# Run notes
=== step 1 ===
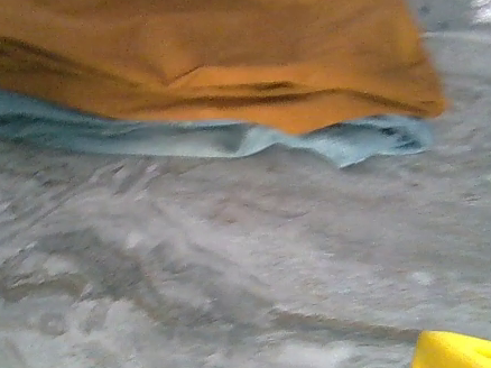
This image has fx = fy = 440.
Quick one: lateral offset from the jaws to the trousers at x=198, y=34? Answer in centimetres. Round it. Right by 1 cm.
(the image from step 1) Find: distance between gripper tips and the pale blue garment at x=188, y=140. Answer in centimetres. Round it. 27 cm.
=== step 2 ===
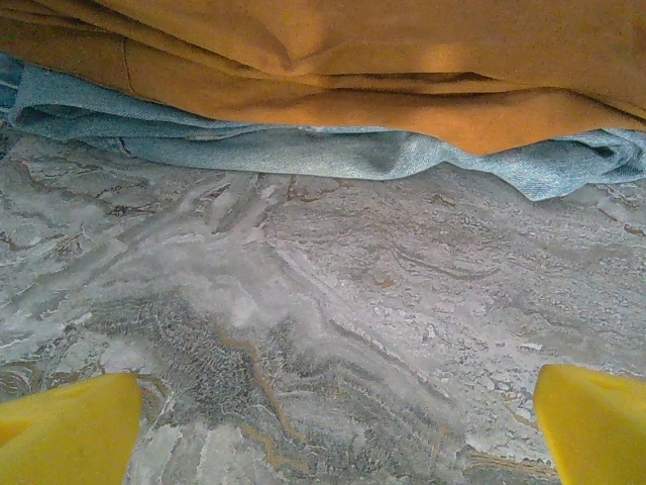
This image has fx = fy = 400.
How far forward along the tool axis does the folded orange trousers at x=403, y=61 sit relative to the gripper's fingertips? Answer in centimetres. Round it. 13 cm.
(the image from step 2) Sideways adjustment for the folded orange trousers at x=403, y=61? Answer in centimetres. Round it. Right by 3 cm.
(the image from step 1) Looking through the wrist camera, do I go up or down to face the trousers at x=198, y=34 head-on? Up.
